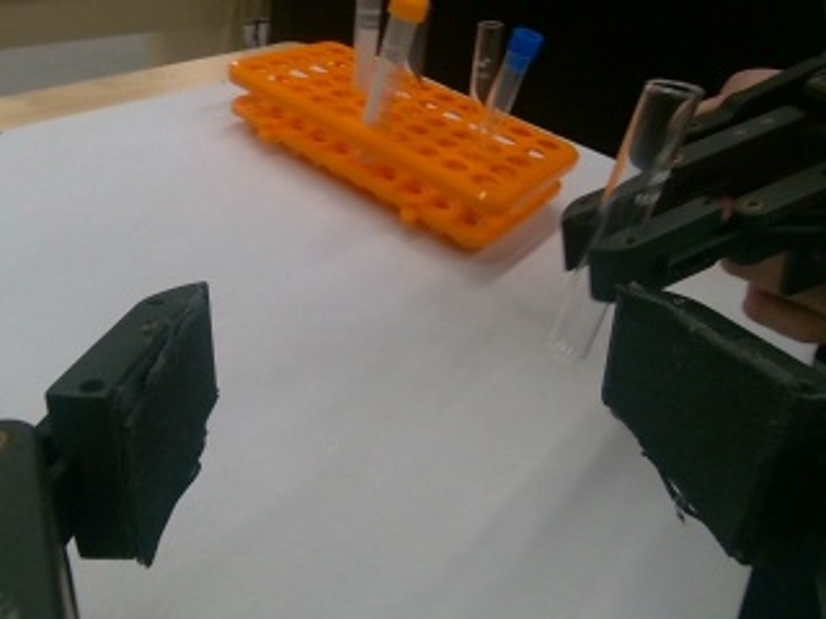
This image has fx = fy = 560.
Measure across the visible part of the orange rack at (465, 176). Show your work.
True size ≈ 24.8 cm
Edge pixels: (229, 68), (541, 206)
Size in the image = √((541 - 229)² + (206 - 68)²) = 341 px
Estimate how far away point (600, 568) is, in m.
0.217
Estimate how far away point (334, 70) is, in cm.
44.2
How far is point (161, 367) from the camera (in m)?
0.075
